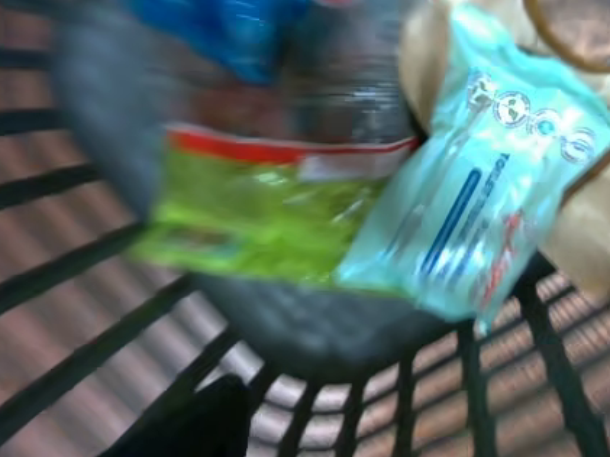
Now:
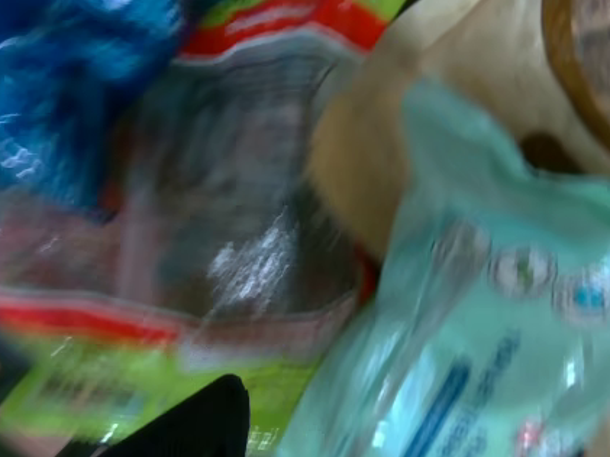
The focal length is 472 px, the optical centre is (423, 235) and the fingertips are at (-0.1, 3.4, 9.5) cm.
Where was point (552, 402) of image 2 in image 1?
[528, 195]
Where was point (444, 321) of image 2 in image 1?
[468, 139]
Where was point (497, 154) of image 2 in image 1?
[501, 43]
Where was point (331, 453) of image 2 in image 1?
[389, 240]
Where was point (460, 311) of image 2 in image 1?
[477, 133]
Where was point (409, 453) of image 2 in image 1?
[440, 234]
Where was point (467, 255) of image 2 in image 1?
[483, 96]
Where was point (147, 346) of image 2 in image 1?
[278, 165]
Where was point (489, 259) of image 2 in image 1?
[494, 100]
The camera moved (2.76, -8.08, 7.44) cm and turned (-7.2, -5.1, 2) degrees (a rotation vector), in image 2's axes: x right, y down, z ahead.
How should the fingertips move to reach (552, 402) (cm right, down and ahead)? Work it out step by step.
Same point in image 1: (528, 195)
Lens distortion: small
With the camera's turn undone = (528, 195) rotated by (7.2, 5.1, -2) degrees = (573, 128)
Parallax in y = 128 - 402 = -274 px
Pixels from centre = 128 - 235 = -107 px
Depth = (focal length * move down - pixels from centre * move ahead) / parallax = (472 * (-8.08) - (-107) * 7.44) / (-274) = (-3813.76 - (-796.08)) / (-274) = -3017.68 / (-274) = 11.0 cm
Right of the camera = (x - centre x) * depth / focal length = (552 - 423) * 11.0 / 472 = 3.0 cm
Down from the camera = (y - centre y) * depth / focal length = (402 - 235) * 11.0 / 472 = 3.9 cm
From the fingertips = (right, down, depth) - fingertips = (3.0, 3.9, 11.0) - (-0.1, 3.4, 9.5) = (3.1, 0.5, 1.5) cm
Is that point where the fingertips would close? maybe
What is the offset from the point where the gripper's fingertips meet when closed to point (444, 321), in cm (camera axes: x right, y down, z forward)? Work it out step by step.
Same point in image 1: (468, 139)
Lens distortion: small
With the camera's turn undone = (468, 139) rotated by (7.2, 5.1, -2) degrees = (509, 71)
Parallax in y = 71 - 321 = -250 px
Pixels from centre = 71 - 235 = -164 px
Depth = (focal length * move down - pixels from centre * move ahead) / parallax = (472 * (-8.08) - (-164) * 7.44) / (-250) = (-3813.76 - (-1220.16)) / (-250) = -2593.6 / (-250) = 10.4 cm
Right of the camera = (x - centre x) * depth / focal length = (444 - 423) * 10.4 / 472 = 0.5 cm
Down from the camera = (y - centre y) * depth / focal length = (321 - 235) * 10.4 / 472 = 1.9 cm
From the fingertips = (right, down, depth) - fingertips = (0.5, 1.9, 10.4) - (-0.1, 3.4, 9.5) = (0.6, -1.5, 0.9) cm
Is that point where the fingertips would close? maybe
